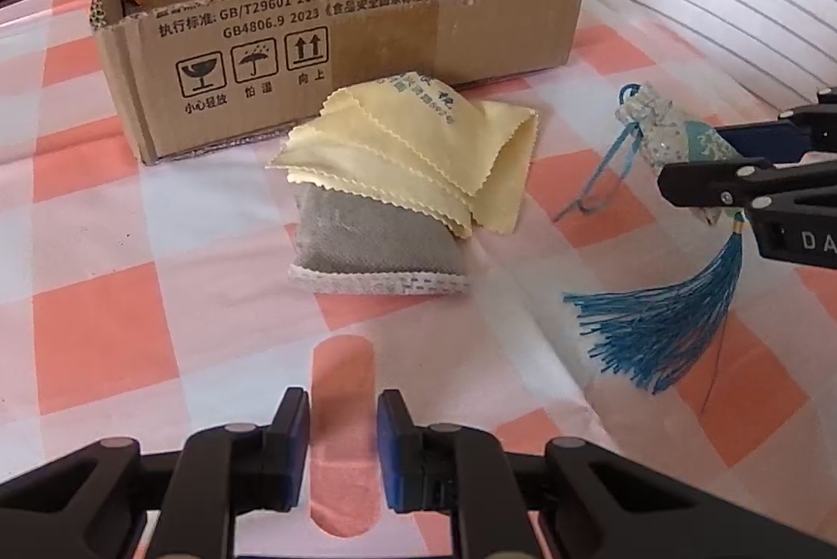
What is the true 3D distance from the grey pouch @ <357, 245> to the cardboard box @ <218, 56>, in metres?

~0.100 m

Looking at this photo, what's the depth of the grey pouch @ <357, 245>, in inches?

~8.1 in

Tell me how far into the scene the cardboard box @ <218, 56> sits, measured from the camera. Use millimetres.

~222 mm

